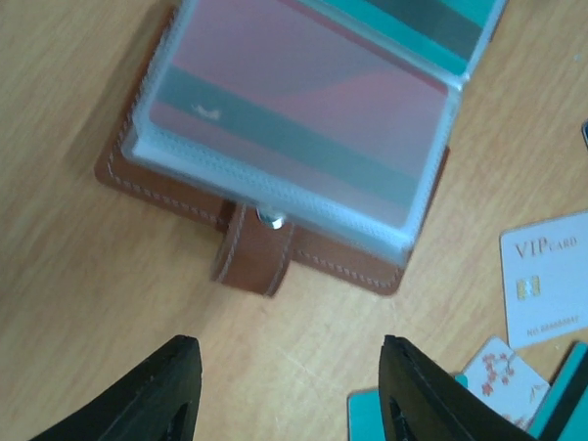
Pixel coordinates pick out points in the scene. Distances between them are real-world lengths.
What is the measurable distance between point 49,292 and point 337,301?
10.0 centimetres

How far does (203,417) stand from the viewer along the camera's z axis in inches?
5.60

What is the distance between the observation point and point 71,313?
0.416ft

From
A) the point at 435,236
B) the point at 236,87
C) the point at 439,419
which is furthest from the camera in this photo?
the point at 435,236

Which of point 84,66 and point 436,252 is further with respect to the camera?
point 436,252

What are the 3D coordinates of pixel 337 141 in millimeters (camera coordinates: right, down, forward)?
(13, -25, 120)

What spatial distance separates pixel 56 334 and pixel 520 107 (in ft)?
0.629

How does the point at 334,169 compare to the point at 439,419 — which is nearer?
the point at 439,419

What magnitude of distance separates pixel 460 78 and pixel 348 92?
0.044 metres

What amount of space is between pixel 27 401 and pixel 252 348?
78mm

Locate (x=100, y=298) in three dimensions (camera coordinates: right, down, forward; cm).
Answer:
(-6.6, 2.7, 12.8)

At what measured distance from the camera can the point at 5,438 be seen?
128mm

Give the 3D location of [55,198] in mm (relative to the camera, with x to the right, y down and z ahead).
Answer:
(-77, -7, 121)

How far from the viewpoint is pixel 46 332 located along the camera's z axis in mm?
126

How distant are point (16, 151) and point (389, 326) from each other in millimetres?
145

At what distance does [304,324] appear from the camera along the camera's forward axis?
0.478 ft

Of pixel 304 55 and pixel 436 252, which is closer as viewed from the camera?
pixel 304 55

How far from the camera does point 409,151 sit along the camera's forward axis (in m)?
0.127

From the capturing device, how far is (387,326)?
154mm

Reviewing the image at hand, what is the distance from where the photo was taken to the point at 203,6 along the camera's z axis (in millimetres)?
109

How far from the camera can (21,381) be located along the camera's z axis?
12.6 cm

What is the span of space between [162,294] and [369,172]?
0.268 ft

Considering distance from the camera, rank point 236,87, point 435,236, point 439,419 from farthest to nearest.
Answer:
point 435,236
point 236,87
point 439,419
